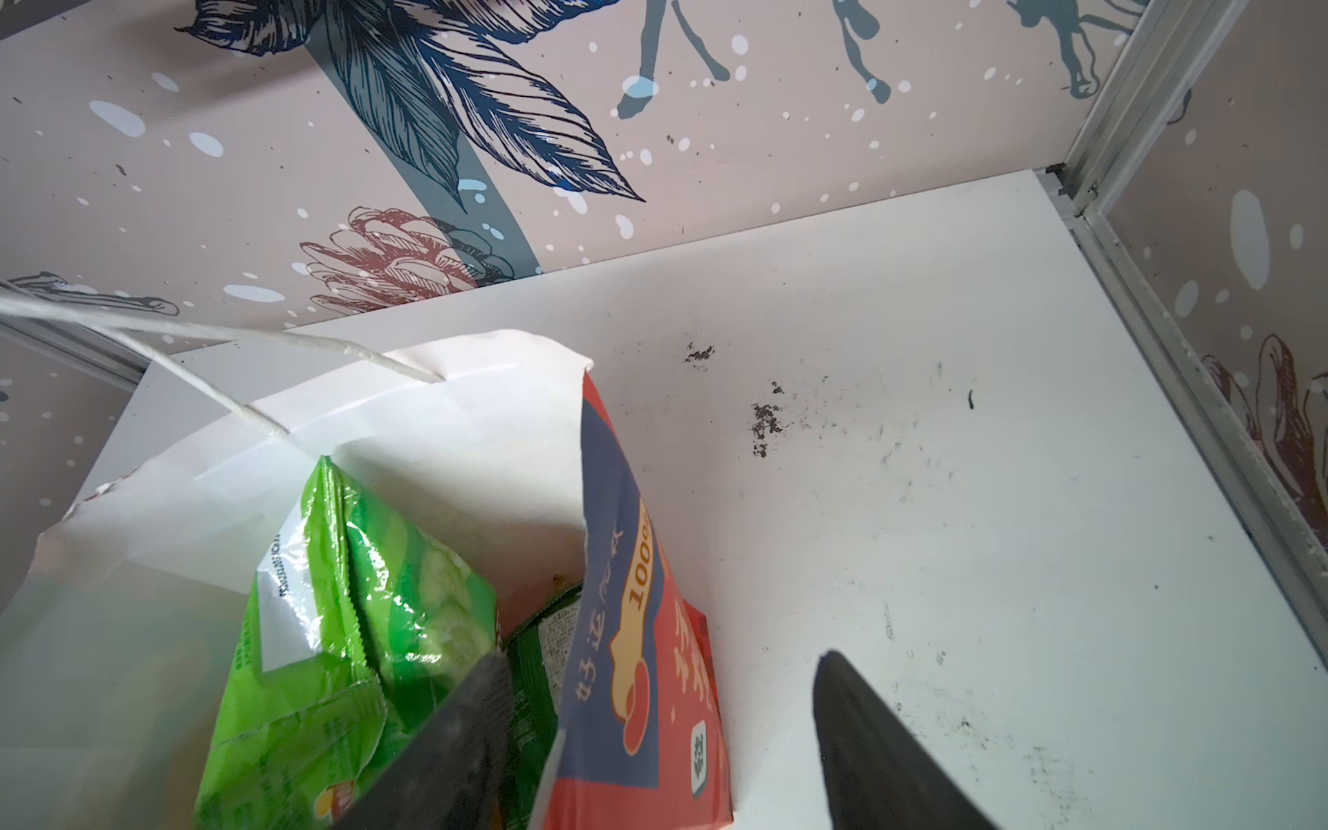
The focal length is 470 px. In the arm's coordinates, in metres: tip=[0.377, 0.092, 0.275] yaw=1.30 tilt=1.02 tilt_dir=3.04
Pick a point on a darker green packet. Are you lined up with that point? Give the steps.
Darker green packet: pixel (535, 647)
Going straight down, the gripper lands at: (758, 691)
Offset right in the picture ≈ -0.128 m
Offset up in the picture ≈ 0.023 m
Picture right, in the arm's axes = (cos(yaw), sin(yaw)) = (cos(1.30), sin(1.30)) = (0.267, 0.964)
Picture up, in the arm's axes = (-sin(yaw), cos(yaw)) = (-0.964, 0.267)
Move = offset right × picture right + offset up × picture up = -0.128 × (0.267, 0.964) + 0.023 × (-0.964, 0.267) = (-0.056, -0.117) m
Goal = tip + move = (0.377, 0.092) + (-0.056, -0.117) = (0.321, -0.025) m
Distance to move = √((-0.056)² + (-0.117)²) = 0.130 m
Lined up (within 0.02 m)? 0.130 ≥ 0.02, so no
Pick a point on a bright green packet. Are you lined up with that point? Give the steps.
Bright green packet: pixel (344, 611)
Going straight down, the gripper lands at: (758, 691)
Offset right in the picture ≈ -0.150 m
Offset up in the picture ≈ 0.026 m
Picture right, in the arm's axes = (cos(yaw), sin(yaw)) = (cos(1.30), sin(1.30)) = (0.267, 0.964)
Picture up, in the arm's axes = (-sin(yaw), cos(yaw)) = (-0.964, 0.267)
Move = offset right × picture right + offset up × picture up = -0.150 × (0.267, 0.964) + 0.026 × (-0.964, 0.267) = (-0.065, -0.138) m
Goal = tip + move = (0.377, 0.092) + (-0.065, -0.138) = (0.312, -0.046) m
Distance to move = √((-0.065)² + (-0.138)²) = 0.153 m
Lined up (within 0.02 m)? 0.153 ≥ 0.02, so no
